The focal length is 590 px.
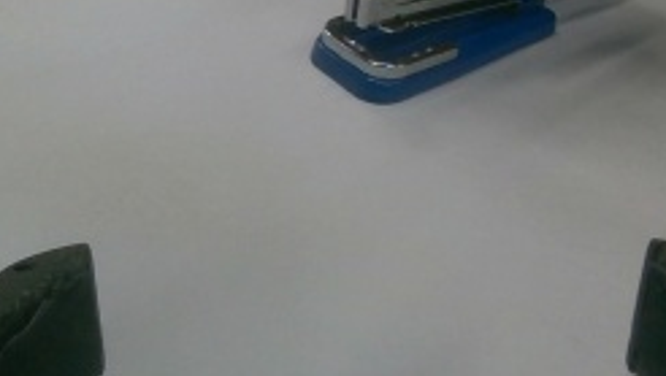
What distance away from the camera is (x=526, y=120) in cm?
26.6

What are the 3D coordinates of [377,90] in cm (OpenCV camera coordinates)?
(1.9, -4.3, 26.4)

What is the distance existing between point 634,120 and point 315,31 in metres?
0.16

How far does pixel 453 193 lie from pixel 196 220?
96mm

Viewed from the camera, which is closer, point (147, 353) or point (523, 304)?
point (147, 353)

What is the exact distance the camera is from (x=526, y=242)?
0.21m

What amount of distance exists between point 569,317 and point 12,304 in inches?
6.47

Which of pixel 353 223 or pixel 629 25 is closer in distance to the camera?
pixel 353 223

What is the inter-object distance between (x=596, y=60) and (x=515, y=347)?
0.20 m

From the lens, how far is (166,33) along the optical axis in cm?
30.1

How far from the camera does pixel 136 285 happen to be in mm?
181

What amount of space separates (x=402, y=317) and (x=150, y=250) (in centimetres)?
8.5

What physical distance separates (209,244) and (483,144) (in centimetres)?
12.3

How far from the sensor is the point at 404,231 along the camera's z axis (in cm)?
20.8

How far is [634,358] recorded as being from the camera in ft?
0.30

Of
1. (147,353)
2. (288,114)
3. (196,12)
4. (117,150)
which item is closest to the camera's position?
(147,353)

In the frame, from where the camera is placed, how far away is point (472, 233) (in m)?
0.21

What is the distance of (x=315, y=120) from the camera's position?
0.834 feet

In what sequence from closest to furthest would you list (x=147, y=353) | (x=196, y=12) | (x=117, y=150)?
(x=147, y=353), (x=117, y=150), (x=196, y=12)

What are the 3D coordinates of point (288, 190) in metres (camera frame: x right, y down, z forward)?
(-0.017, 0.001, 0.220)

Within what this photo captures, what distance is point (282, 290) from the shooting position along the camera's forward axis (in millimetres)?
184

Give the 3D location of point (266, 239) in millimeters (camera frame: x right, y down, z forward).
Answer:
(-23, 18, 200)

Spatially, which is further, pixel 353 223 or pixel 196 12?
pixel 196 12
